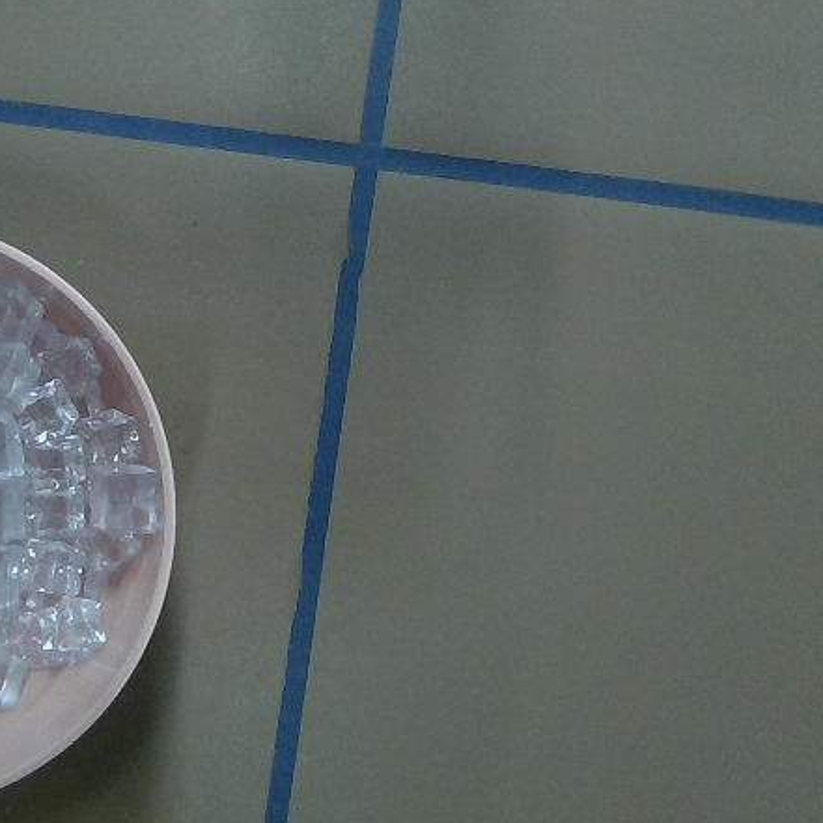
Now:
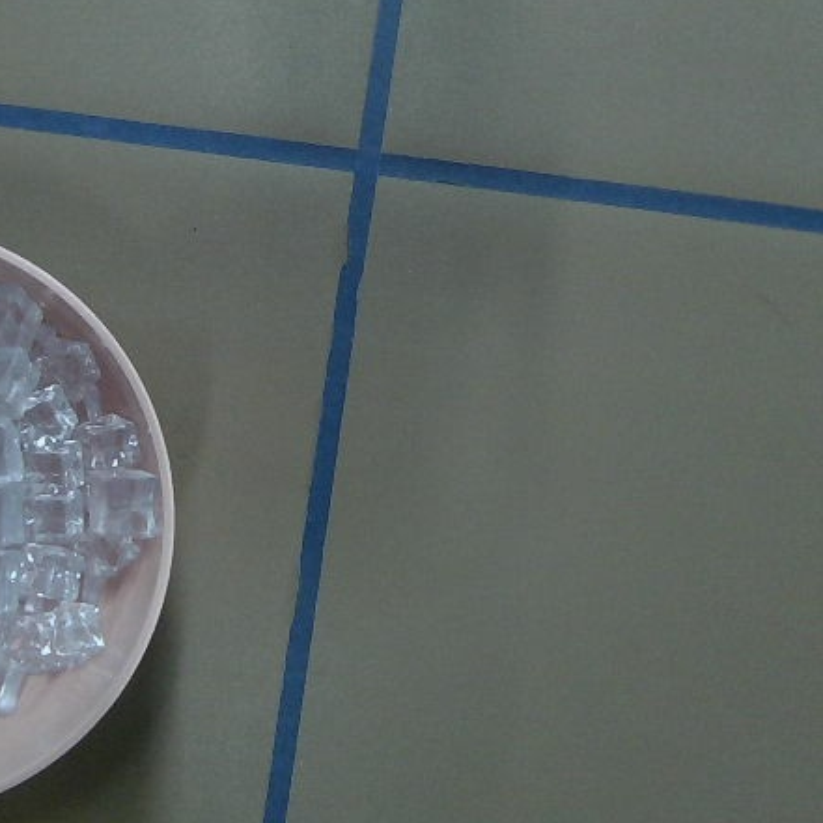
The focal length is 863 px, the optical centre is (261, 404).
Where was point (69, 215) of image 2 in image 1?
[70, 211]
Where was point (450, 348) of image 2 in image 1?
[452, 343]
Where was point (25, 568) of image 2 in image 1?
[26, 563]
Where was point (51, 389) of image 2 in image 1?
[52, 384]
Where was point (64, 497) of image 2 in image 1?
[65, 492]
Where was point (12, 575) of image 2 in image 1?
[13, 571]
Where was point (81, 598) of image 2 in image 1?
[82, 593]
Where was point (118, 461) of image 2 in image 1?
[119, 457]
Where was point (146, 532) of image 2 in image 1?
[147, 527]
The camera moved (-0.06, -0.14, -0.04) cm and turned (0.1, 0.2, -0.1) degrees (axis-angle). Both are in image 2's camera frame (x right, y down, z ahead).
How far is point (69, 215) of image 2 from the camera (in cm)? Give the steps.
Match in image 1: (70, 211)
Lens distortion: small
Corrected for the turn = (70, 211) rotated by (-0.1, -0.2, 0.1) degrees = (67, 212)
Shift in y = 212 - 215 = -3 px, too small to triangulate
Depth: about 38.3 cm
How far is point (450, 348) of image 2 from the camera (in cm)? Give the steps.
Match in image 1: (452, 343)
Lens distortion: small
Corrected for the turn = (452, 343) rotated by (-0.1, -0.2, 0.1) degrees = (449, 345)
Shift in y = 345 - 348 = -3 px, too small to triangulate
Depth: about 38.0 cm
